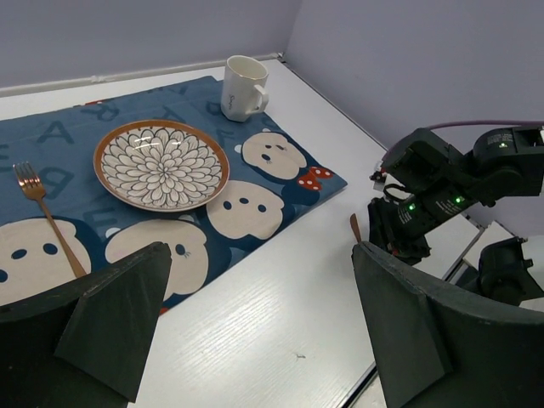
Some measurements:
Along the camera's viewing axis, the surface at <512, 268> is 45.7 centimeters out.
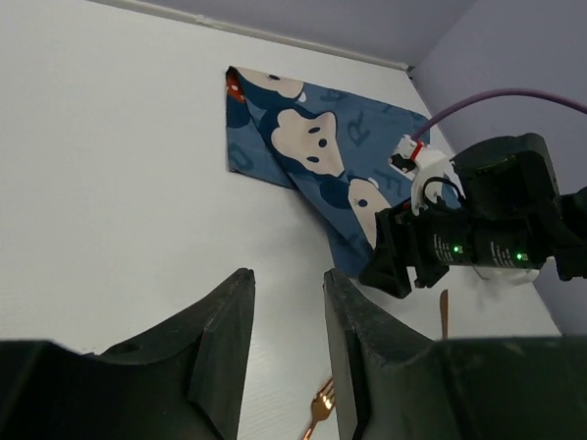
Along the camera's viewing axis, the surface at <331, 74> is 73.3 centimeters out.
